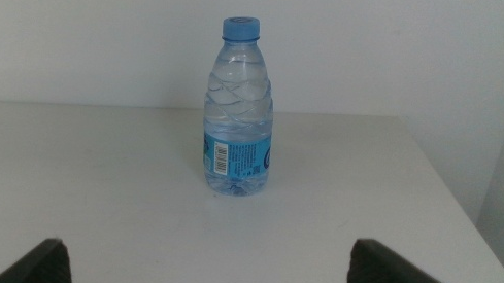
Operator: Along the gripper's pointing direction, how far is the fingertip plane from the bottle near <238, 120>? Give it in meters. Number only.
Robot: 0.297
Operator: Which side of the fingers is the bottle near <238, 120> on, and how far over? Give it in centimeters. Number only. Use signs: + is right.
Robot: 3.9
